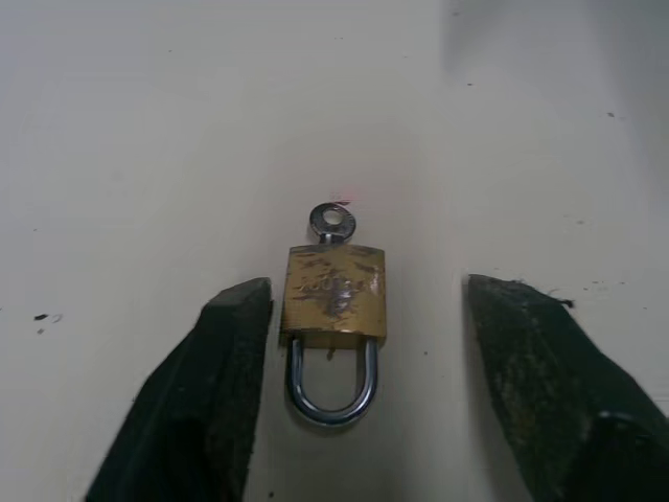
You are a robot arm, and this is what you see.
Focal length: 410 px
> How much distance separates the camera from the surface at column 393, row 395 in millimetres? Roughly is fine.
The camera is 90 mm from the surface at column 393, row 395.
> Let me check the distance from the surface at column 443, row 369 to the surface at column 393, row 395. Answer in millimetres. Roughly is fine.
Just about 13 mm.
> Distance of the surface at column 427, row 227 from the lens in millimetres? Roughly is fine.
Its depth is about 111 mm.
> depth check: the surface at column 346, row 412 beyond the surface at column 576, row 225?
Nope.
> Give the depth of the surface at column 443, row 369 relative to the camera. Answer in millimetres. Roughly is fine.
Approximately 92 mm.
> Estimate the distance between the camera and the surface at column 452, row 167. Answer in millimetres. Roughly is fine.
120 mm.
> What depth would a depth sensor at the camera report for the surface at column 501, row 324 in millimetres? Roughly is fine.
Somewhere near 90 mm.
